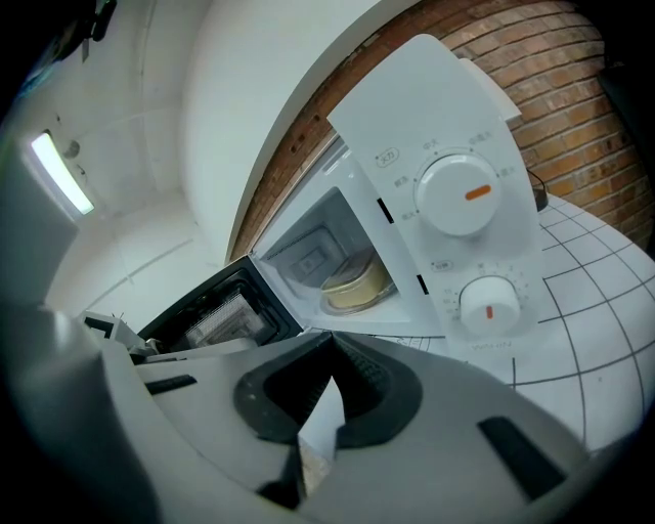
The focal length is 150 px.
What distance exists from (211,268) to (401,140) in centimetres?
285.5

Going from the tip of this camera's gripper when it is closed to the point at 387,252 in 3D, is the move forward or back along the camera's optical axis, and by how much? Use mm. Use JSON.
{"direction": "forward", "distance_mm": 36}

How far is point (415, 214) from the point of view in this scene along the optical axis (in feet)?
0.269

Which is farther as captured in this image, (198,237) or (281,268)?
(198,237)

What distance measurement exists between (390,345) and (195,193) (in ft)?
7.796

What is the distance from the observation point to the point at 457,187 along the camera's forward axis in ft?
0.172

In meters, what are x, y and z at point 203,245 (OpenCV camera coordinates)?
(-2.114, -0.228, 2.161)

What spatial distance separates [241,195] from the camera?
2.871 ft

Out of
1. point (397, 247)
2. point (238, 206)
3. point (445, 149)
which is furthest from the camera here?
point (238, 206)

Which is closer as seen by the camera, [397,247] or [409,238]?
[409,238]

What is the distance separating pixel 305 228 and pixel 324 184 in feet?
0.925

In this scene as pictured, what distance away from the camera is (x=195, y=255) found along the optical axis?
2.053m

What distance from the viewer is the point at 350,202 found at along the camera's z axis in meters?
0.138

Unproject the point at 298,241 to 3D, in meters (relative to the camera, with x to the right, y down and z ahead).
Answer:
(-0.089, -0.050, 0.429)

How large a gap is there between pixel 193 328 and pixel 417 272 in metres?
0.418

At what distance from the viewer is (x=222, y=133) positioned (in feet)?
2.202

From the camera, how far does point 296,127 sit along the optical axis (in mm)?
569

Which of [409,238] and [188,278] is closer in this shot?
[409,238]

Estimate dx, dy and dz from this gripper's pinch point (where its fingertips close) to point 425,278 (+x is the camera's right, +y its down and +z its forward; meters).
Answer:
(0.074, -0.039, -0.008)

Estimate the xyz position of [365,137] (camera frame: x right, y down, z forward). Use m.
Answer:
(0.021, -0.069, 0.074)

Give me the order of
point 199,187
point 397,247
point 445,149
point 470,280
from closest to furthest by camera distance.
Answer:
point 445,149
point 470,280
point 397,247
point 199,187

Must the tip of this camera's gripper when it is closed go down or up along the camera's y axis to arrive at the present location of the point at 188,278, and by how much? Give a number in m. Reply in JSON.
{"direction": "down", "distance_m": 0.259}

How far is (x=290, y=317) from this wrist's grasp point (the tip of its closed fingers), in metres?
0.294

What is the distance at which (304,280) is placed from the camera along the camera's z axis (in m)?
0.439

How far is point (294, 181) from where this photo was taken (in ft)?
2.465

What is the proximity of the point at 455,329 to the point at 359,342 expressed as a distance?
87mm

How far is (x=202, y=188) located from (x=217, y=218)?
391mm
